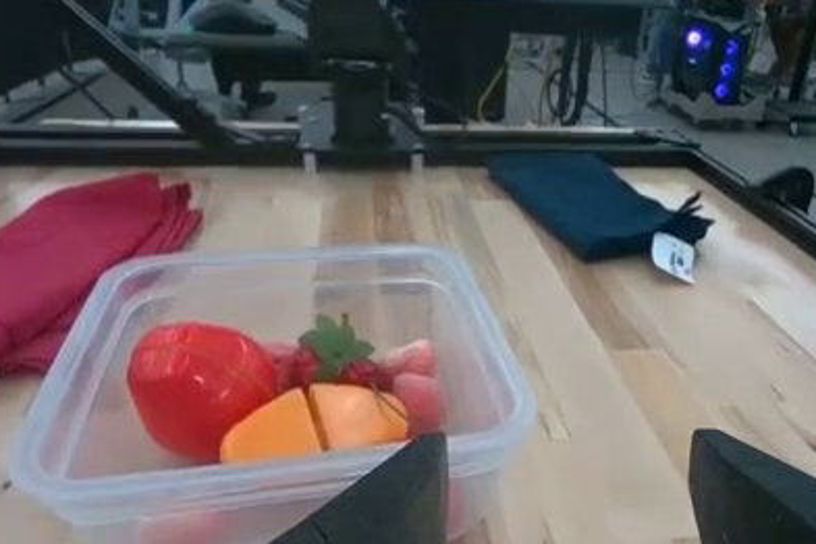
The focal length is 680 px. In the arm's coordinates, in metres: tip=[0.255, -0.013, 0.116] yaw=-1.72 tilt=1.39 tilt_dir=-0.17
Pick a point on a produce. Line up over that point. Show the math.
Produce: at (277, 432)
Spot straight below the gripper: below the picture
Offset right in the picture ≈ -0.093 m
Offset up in the picture ≈ 0.131 m
Picture right, in the arm's axes = (cos(yaw), sin(yaw)) = (cos(-1.72), sin(-1.72)) = (-0.149, -0.989)
Picture up, in the arm's axes = (-sin(yaw), cos(yaw)) = (0.989, -0.149)
Move = offset right × picture right + offset up × picture up = -0.093 × (-0.149, -0.989) + 0.131 × (0.989, -0.149) = (0.143, 0.072) m
New position = tip + move = (0.255, -0.013) + (0.143, 0.072) = (0.398, 0.059) m
Distance to move = √(0.143² + 0.072²) = 0.160 m
Already lined up (within 0.02 m)? 0.160 ≥ 0.02, so no
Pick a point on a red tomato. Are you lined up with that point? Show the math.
Red tomato: at (202, 368)
Spot straight below the gripper: below the picture
Offset right in the picture ≈ -0.129 m
Offset up in the picture ≈ 0.150 m
Picture right, in the arm's axes = (cos(yaw), sin(yaw)) = (cos(-1.72), sin(-1.72)) = (-0.149, -0.989)
Picture up, in the arm's axes = (-sin(yaw), cos(yaw)) = (0.989, -0.149)
Move = offset right × picture right + offset up × picture up = -0.129 × (-0.149, -0.989) + 0.150 × (0.989, -0.149) = (0.168, 0.105) m
New position = tip + move = (0.255, -0.013) + (0.168, 0.105) = (0.423, 0.092) m
Distance to move = √(0.168² + 0.105²) = 0.198 m
Lined up (within 0.02 m)? 0.198 ≥ 0.02, so no
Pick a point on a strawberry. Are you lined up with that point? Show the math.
Strawberry: at (410, 358)
Spot straight below the gripper: below the picture
Offset right in the picture ≈ -0.047 m
Offset up in the picture ≈ 0.198 m
Picture right, in the arm's axes = (cos(yaw), sin(yaw)) = (cos(-1.72), sin(-1.72)) = (-0.149, -0.989)
Picture up, in the arm's axes = (-sin(yaw), cos(yaw)) = (0.989, -0.149)
Move = offset right × picture right + offset up × picture up = -0.047 × (-0.149, -0.989) + 0.198 × (0.989, -0.149) = (0.203, 0.017) m
New position = tip + move = (0.255, -0.013) + (0.203, 0.017) = (0.458, 0.004) m
Distance to move = √(0.203² + 0.017²) = 0.204 m
Lined up (within 0.02 m)? 0.204 ≥ 0.02, so no
